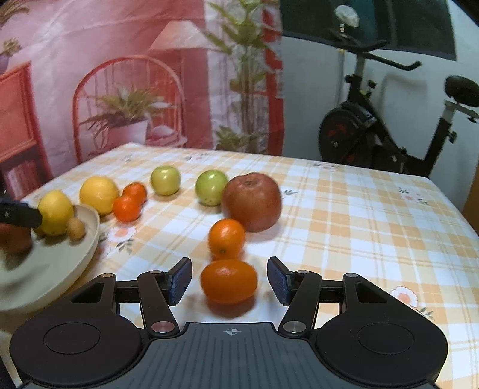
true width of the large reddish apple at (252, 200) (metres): 0.062
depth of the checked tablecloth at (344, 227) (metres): 0.235
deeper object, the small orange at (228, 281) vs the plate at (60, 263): plate
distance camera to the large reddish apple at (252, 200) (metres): 0.217
